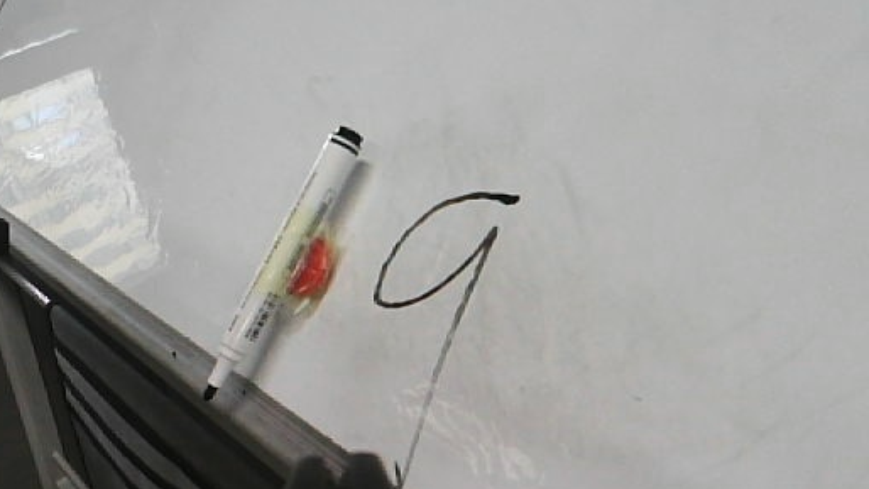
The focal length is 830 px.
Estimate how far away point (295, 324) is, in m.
0.387
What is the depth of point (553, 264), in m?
0.303
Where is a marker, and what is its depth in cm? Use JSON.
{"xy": [337, 159], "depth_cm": 37.8}
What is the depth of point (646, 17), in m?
0.308
